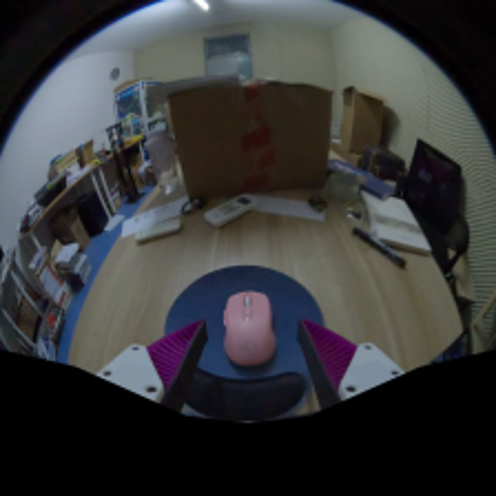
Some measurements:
Q: distance camera the cardboard box near (260, 136)
[1] 63.8cm [2] 42.2cm
A: 2
Q: distance camera the pink mouse
[1] 20.3cm [2] 36.9cm
A: 1
Q: Set the gripper width for the pink mouse: how wide is it?
[1] 8.3cm [2] 5.2cm
A: 2
